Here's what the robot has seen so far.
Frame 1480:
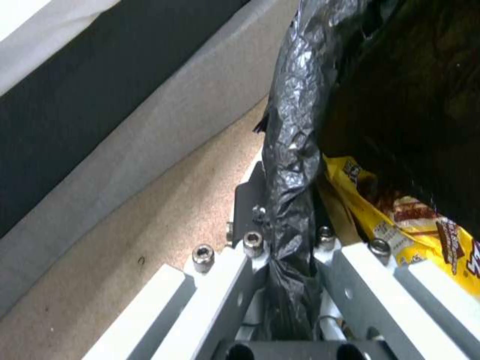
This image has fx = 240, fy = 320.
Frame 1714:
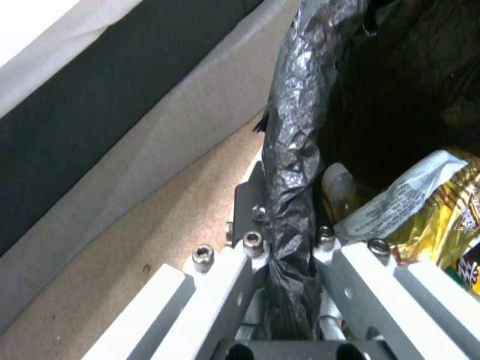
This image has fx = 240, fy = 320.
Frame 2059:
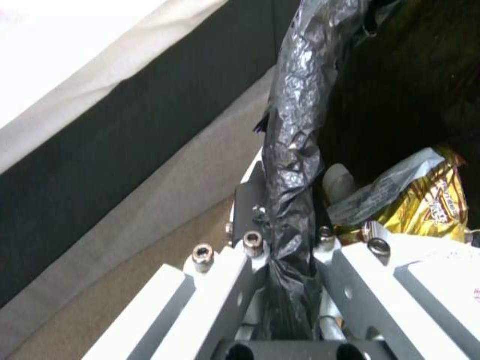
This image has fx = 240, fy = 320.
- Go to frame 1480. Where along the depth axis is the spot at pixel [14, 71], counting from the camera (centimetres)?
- Looks like 27.6 cm.
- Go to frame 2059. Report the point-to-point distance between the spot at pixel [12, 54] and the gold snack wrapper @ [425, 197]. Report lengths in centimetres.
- I get 32.7 cm.
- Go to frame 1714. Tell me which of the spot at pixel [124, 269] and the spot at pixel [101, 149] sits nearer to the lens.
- The spot at pixel [101, 149].
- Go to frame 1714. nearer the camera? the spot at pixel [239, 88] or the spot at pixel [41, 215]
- The spot at pixel [41, 215] is in front.
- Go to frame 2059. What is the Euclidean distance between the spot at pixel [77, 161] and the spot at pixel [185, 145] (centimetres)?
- It comes to 16.2 cm.
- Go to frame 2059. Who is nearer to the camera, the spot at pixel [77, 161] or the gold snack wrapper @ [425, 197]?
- the gold snack wrapper @ [425, 197]
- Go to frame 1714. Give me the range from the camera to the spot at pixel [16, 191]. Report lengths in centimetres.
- 33.4 cm.
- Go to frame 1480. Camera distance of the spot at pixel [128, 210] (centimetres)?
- I'd say 55.4 cm.
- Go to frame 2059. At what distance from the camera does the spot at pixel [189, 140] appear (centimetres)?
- Close to 39.9 cm.
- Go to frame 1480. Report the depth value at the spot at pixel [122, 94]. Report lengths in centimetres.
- Roughly 39.6 cm from the viewpoint.
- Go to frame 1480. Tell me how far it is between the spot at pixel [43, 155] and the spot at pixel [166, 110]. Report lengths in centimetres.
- Best guess: 21.2 cm.
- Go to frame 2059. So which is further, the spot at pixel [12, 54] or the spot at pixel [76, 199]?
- The spot at pixel [76, 199] sits farther back.
